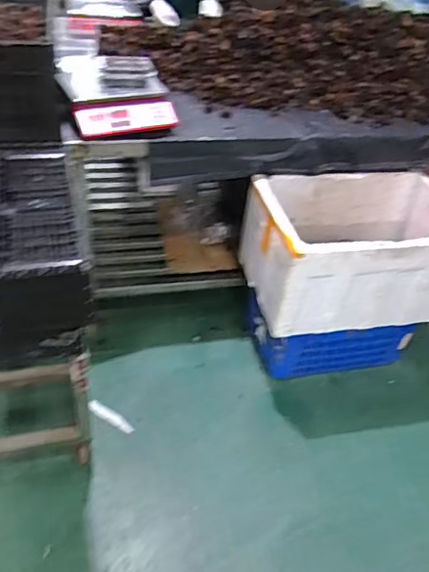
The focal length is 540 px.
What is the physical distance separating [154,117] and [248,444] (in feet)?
3.447

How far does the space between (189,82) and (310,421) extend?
1280 mm

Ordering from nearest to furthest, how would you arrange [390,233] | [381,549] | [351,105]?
[381,549]
[351,105]
[390,233]

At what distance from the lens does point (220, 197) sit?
85.94 inches

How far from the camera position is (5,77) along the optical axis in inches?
60.03

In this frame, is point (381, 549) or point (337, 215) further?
point (337, 215)

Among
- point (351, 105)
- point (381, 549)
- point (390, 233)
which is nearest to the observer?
point (381, 549)

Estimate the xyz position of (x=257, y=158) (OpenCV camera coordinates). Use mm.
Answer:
(141, -418, 1780)

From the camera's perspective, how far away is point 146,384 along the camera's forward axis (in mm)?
1823

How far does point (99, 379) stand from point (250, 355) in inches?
21.31

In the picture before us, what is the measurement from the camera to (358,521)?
5.075ft

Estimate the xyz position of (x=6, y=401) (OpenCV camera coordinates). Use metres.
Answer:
(-0.692, 0.383, 1.791)

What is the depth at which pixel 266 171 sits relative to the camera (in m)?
1.817

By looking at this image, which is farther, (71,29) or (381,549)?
(71,29)

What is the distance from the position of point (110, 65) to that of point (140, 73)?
0.092 metres

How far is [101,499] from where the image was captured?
1.604 meters

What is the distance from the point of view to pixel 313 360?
1824 millimetres

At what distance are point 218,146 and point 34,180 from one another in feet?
2.047

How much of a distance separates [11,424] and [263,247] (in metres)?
0.961

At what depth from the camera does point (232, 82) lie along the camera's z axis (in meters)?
1.940

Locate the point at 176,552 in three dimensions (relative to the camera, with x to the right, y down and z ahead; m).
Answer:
(-0.102, 0.712, 1.446)

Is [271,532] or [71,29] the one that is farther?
[71,29]

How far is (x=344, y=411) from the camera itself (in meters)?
1.934
